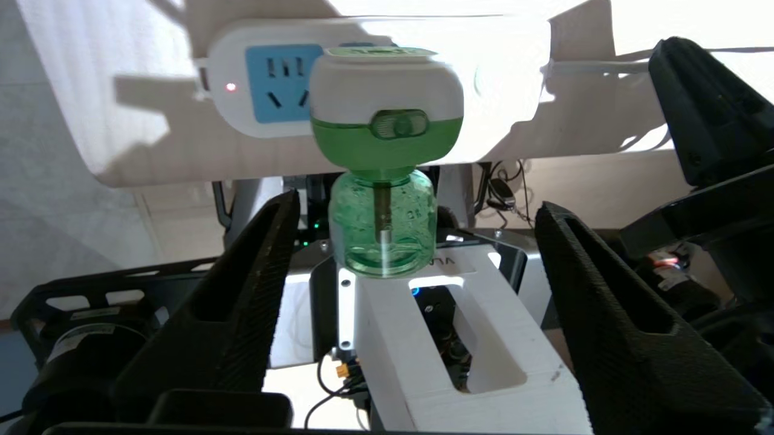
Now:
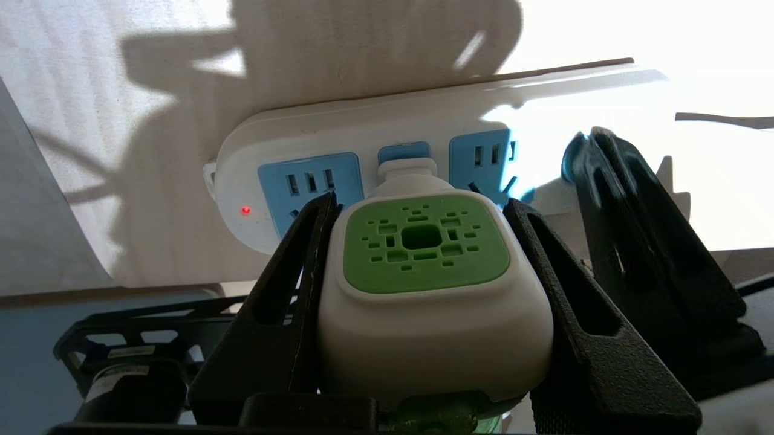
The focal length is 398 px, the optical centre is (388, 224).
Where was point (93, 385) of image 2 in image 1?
[55, 347]
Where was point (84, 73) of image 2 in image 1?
out of view
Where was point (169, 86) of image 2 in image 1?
out of view
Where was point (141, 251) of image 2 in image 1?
[119, 136]
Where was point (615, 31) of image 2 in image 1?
out of view
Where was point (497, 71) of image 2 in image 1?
out of view
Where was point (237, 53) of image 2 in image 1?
out of view
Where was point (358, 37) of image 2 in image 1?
out of view
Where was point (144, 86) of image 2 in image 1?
out of view
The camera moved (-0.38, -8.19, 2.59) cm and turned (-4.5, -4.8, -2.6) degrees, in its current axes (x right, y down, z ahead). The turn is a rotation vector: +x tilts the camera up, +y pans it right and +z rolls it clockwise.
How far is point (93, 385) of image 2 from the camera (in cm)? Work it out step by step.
Match in image 1: (55, 347)
Lens distortion: small
With the camera's turn undone = (55, 347) rotated by (4.5, 4.8, 2.6) degrees = (109, 294)
Parallax in y = 294 − 385 = -91 px
Pixels from centre = 294 − 224 = 70 px
Depth = (focal length × move down − pixels from centre × move ahead) / parallax = (398 × (-8.19) − 70 × 2.59) / (-91) = (-3259.62 − 181.3) / (-91) = -3440.92 / (-91) = 37.8 cm
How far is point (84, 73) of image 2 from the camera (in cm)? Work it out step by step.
Match in image 1: out of view, so can't triangulate
Estimated depth ≈ 14.3 cm
